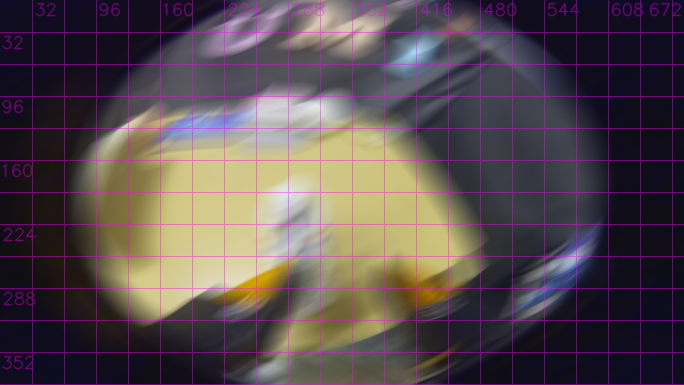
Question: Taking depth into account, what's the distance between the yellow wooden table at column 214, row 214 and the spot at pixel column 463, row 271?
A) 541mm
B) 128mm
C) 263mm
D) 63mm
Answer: A

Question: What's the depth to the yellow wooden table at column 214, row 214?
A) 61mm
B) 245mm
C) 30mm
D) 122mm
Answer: B

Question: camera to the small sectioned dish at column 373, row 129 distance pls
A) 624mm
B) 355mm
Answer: A

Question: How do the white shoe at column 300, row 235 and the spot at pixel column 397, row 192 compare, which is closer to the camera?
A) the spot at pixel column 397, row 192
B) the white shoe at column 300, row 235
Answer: B

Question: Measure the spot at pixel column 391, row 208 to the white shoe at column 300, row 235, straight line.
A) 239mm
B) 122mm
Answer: A

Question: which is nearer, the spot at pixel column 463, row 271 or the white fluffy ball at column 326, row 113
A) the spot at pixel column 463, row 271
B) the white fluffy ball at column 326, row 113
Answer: A

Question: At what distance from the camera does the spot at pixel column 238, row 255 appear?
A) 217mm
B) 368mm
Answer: A

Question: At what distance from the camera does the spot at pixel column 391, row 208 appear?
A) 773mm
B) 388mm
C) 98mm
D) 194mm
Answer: B

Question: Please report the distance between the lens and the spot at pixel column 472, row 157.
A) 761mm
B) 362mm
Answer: A

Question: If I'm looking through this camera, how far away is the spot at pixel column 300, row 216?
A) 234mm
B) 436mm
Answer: A

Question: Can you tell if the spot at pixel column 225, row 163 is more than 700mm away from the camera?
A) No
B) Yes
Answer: A

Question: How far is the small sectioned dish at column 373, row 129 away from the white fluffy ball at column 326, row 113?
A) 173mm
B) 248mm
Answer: B

